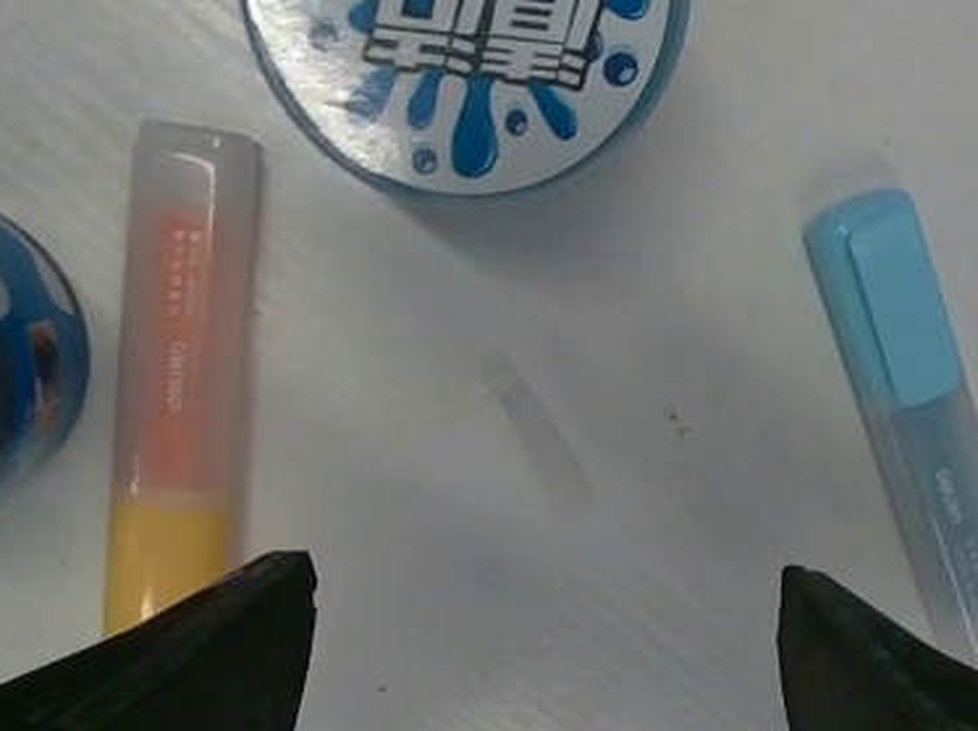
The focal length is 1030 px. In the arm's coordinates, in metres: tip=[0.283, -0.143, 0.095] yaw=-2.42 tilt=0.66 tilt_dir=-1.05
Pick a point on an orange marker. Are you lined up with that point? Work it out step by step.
Orange marker: pixel (174, 514)
Spot straight below the gripper: (495, 455)
Error right in the picture ≈ -0.067 m
Error up in the picture ≈ -0.006 m
Picture right, in the arm's axes = (cos(yaw), sin(yaw)) = (cos(-2.42), sin(-2.42)) = (-0.751, -0.661)
Picture up, in the arm's axes = (-sin(yaw), cos(yaw)) = (0.661, -0.751)
Move = error right · picture right + error up · picture up = -0.067 · (-0.751, -0.661) + (-0.006) · (0.661, -0.751) = (0.046, 0.049) m
Target = tip + move = (0.283, -0.143) + (0.046, 0.049) = (0.329, -0.094) m
Distance to move = √(0.046² + 0.049²) = 0.067 m
Lined up (within 0.02 m)? 0.067 ≥ 0.02, so no
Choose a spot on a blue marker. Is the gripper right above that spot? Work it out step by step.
Blue marker: pixel (869, 250)
Spot straight below the gripper: (495, 455)
Error right in the picture ≈ 0.077 m
Error up in the picture ≈ 0.047 m
Picture right, in the arm's axes = (cos(yaw), sin(yaw)) = (cos(-2.42), sin(-2.42)) = (-0.751, -0.661)
Picture up, in the arm's axes = (-sin(yaw), cos(yaw)) = (0.661, -0.751)
Move = error right · picture right + error up · picture up = 0.077 · (-0.751, -0.661) + 0.047 · (0.661, -0.751) = (-0.027, -0.086) m
Target = tip + move = (0.283, -0.143) + (-0.027, -0.086) = (0.256, -0.229) m
Distance to move = √((-0.027)² + (-0.086)²) = 0.090 m
Lined up (within 0.02 m)? 0.090 ≥ 0.02, so no
